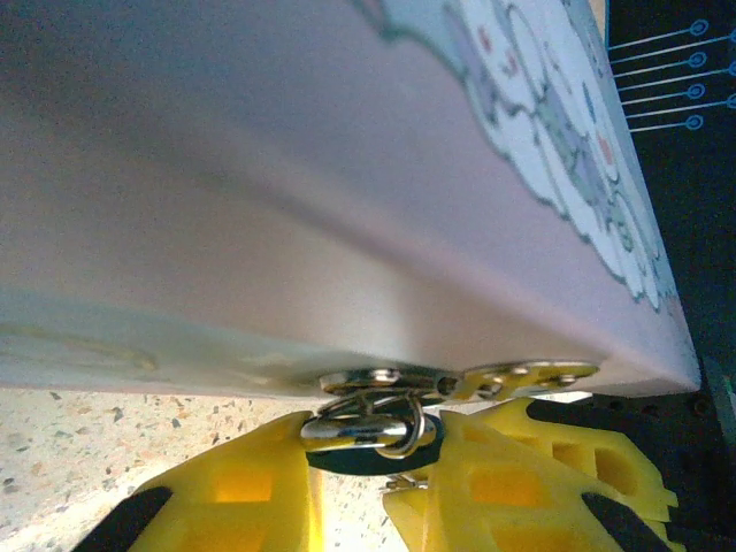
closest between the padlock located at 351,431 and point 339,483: the padlock located at 351,431
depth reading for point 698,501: 11.5 centimeters
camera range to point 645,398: 13.5 centimeters
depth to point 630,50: 58.1 centimeters
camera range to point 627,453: 11.2 centimeters
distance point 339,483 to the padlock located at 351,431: 12.6 centimeters
